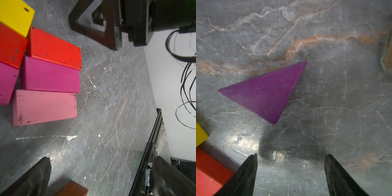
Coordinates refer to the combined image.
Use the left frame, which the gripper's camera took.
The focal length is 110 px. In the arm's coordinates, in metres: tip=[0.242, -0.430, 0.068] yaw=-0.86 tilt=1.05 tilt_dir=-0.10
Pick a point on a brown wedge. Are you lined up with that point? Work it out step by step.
Brown wedge: at (72, 189)
Spot straight below the gripper: (62, 150)
Offset right in the picture ≈ 0.008 m
Offset up in the picture ≈ -0.038 m
Picture right, in the arm's axes = (cos(yaw), sin(yaw)) = (cos(-0.86), sin(-0.86)) = (0.652, -0.758)
Picture up, in the arm's axes = (-sin(yaw), cos(yaw)) = (0.758, 0.652)
Move = offset right × picture right + offset up × picture up = 0.008 × (0.652, -0.758) + (-0.038) × (0.758, 0.652) = (-0.024, -0.031) m
New position = tip + move = (0.242, -0.430) + (-0.024, -0.031) = (0.218, -0.461) m
Length of the move = √((-0.024)² + (-0.031)²) = 0.039 m
Lined up (within 0.02 m)? 0.039 ≥ 0.02, so no
